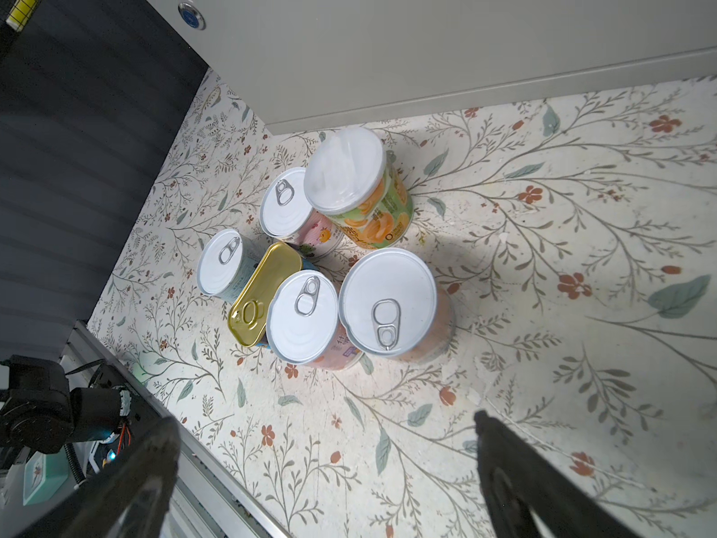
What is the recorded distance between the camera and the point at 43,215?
1.676 feet

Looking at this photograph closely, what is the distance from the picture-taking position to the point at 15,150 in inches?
18.26

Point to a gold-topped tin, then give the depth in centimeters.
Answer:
[265,292], 29.6 centimeters

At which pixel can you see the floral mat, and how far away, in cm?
(567, 326), 22.2 cm

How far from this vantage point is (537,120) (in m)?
0.277

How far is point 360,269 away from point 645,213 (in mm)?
196

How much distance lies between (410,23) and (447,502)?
341 mm

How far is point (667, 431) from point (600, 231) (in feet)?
0.386

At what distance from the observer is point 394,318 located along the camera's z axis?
0.703ft

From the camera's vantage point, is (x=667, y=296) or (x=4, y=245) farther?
(x=4, y=245)

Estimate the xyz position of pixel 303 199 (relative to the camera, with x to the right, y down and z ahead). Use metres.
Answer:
(-0.057, -0.065, 0.295)

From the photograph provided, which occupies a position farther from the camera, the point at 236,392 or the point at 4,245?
the point at 4,245

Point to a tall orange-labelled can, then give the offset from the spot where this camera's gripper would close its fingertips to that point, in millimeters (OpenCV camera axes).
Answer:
(356, 186), offset (8, -108, 138)

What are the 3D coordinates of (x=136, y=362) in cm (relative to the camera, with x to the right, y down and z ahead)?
(-34.7, 13.5, 44.0)

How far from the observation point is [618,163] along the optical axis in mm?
240

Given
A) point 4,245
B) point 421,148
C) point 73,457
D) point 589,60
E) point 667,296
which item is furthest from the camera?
point 4,245

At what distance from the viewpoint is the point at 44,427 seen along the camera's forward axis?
31.1 centimetres

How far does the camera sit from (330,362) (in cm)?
25.2

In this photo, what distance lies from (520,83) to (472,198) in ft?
0.326

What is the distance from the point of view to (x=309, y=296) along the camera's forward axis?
25.5 centimetres
